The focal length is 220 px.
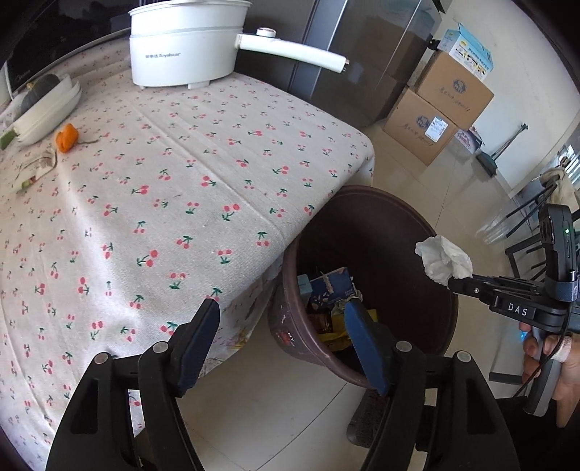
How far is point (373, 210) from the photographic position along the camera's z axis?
319mm

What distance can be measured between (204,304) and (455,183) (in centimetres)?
147.6

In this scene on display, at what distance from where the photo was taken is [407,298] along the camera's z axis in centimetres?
35.4

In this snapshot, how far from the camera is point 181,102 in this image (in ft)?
0.869

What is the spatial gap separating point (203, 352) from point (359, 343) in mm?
69

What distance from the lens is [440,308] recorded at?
0.863ft

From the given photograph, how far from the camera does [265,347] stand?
1.382 ft

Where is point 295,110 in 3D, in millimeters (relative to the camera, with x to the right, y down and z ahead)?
(19, -212, 306)

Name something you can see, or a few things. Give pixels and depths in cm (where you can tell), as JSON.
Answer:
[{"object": "cherry-print cloth", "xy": [163, 181], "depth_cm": 18.2}, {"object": "wrapper", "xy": [36, 169]}, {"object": "white electric pot", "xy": [181, 47]}, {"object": "orange peel", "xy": [67, 137]}]

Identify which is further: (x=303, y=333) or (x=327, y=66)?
(x=327, y=66)

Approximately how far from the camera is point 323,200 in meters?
0.214

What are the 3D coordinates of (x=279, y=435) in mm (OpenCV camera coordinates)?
(-9, 392, 331)

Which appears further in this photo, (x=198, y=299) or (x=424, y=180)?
(x=424, y=180)

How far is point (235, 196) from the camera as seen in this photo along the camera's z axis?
7.46 inches

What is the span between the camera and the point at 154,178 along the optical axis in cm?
18.2

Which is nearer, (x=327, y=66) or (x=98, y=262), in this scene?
(x=98, y=262)

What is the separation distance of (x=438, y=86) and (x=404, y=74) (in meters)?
0.207

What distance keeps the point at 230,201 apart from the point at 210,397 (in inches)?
14.87
